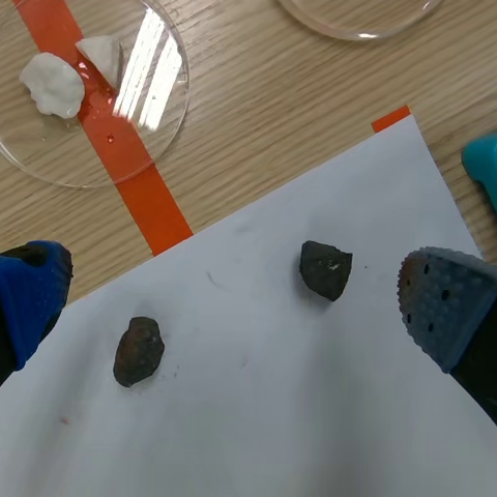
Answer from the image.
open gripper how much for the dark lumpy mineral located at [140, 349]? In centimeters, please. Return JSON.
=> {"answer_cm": 1.9}
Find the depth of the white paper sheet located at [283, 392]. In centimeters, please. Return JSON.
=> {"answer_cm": 18.7}
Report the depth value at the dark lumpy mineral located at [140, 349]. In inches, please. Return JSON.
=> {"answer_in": 6.5}
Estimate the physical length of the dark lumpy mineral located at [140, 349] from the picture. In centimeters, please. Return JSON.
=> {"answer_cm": 3.0}
